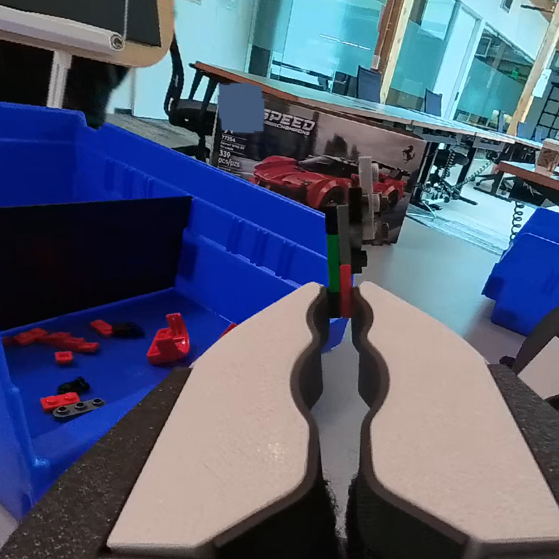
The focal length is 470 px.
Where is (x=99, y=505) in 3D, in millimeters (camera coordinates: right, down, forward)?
(-26, 33, 71)

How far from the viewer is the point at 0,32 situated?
0.411 meters

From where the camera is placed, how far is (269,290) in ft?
1.104

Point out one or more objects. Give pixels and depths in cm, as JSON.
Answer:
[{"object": "small stacked brick assembly", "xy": [342, 245], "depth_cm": 12.8}]

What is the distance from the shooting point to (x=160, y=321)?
343 mm

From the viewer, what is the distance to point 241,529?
64 mm

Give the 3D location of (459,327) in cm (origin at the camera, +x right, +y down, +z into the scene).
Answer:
(18.0, 4.9, 44.5)

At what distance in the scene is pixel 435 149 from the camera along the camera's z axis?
4.237 m

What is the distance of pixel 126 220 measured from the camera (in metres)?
0.331

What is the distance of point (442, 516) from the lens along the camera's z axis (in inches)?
2.43

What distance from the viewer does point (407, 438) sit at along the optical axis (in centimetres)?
7.5
